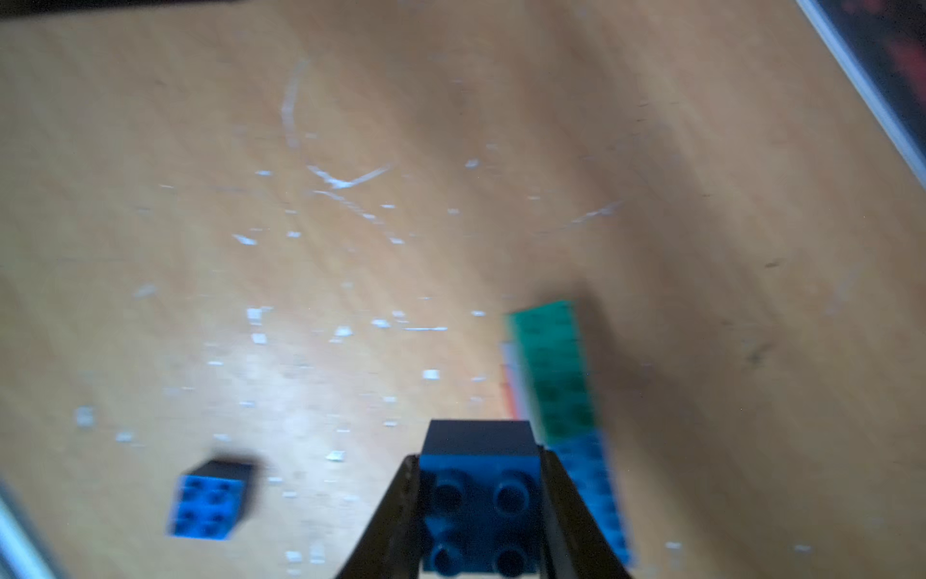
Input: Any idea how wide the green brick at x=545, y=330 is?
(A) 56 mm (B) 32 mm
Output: B
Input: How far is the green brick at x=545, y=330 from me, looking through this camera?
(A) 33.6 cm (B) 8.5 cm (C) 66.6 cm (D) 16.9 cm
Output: D
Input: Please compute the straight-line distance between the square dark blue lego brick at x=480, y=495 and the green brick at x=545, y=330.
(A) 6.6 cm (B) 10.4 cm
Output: B
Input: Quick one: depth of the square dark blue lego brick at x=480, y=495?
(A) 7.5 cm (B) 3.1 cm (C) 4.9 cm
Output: A
